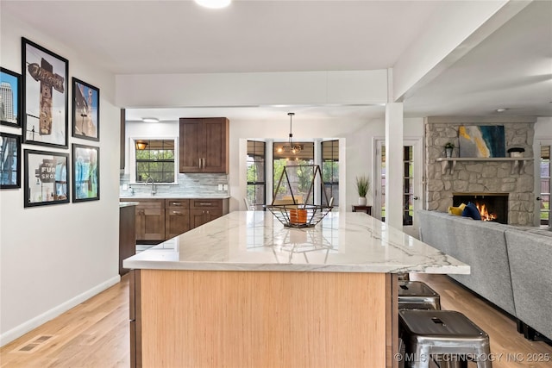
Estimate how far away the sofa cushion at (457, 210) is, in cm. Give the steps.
Endpoints: (448, 208), (464, 208)
Actual size ≈ 19.0 cm
Size in pixels = 464 − 448 = 16 px
Focal length ≈ 360 px
Depth = focal length × actual size ÷ size in pixels = 360 × 19.0 ÷ 16 = 427.5 cm
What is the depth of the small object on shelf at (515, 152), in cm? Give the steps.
Endpoints: (507, 151), (524, 151)
Actual size ≈ 30.3 cm
Size in pixels = 524 − 507 = 17 px
Depth = focal length × actual size ÷ size in pixels = 360 × 30.3 ÷ 17 = 641.6 cm
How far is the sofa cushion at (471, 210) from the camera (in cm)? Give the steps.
Endpoints: (461, 214), (480, 214)
Actual size ≈ 20.7 cm
Size in pixels = 480 − 461 = 19 px
Depth = focal length × actual size ÷ size in pixels = 360 × 20.7 ÷ 19 = 392.2 cm
